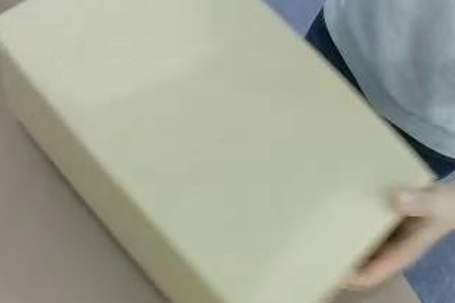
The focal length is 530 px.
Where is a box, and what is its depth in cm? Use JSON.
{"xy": [224, 153], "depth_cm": 40.1}
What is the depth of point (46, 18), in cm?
41.9
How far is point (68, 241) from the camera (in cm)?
48.7
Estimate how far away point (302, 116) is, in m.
0.42
